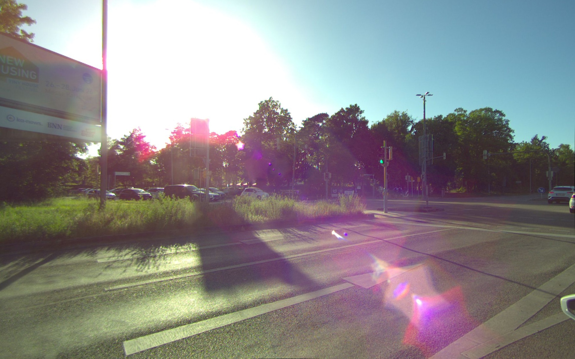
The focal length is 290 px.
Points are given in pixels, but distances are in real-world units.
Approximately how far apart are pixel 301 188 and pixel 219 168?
25.1m

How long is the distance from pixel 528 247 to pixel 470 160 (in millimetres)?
72236

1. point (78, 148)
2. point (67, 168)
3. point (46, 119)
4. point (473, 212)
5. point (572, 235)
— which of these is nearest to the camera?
point (46, 119)

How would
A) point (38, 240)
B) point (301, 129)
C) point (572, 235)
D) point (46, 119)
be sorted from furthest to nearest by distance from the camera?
point (301, 129) → point (572, 235) → point (46, 119) → point (38, 240)

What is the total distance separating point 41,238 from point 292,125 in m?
55.0

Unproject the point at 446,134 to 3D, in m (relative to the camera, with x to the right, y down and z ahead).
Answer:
(33.06, -9.49, 62.00)

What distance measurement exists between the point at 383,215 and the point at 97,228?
34.1 ft

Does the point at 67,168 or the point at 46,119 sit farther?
the point at 67,168

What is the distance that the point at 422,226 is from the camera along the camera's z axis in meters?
9.51

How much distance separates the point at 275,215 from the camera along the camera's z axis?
1012cm

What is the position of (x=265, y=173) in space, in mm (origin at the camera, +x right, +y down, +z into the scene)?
(-4775, -1592, 58238)

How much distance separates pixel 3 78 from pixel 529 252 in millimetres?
12295

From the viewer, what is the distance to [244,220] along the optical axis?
371 inches

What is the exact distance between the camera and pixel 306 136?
72.0 meters

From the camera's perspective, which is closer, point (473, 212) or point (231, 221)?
point (231, 221)

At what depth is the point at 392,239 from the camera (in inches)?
291

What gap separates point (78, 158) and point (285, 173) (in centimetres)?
3452

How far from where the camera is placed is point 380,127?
57413 mm

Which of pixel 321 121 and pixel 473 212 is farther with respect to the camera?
pixel 321 121

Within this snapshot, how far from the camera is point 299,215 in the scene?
10.8 metres

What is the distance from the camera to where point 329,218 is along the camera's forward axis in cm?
1128

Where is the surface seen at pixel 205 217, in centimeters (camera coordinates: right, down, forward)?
(-255, 104, 894)

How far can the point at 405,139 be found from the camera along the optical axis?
2276 inches
